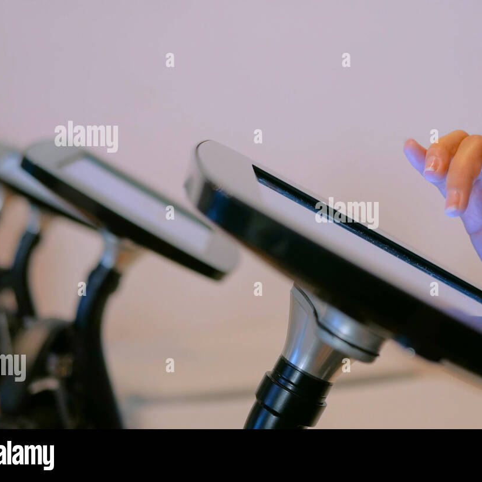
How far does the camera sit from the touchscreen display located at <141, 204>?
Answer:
About 0.861m.
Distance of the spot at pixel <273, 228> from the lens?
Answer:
It's 0.447m away.
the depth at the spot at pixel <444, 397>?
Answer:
1.243m.
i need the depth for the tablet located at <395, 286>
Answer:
Close to 0.455m.
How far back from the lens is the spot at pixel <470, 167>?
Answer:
It's about 0.666m away.
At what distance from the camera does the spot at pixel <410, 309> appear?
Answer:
I'd estimate 0.459m.
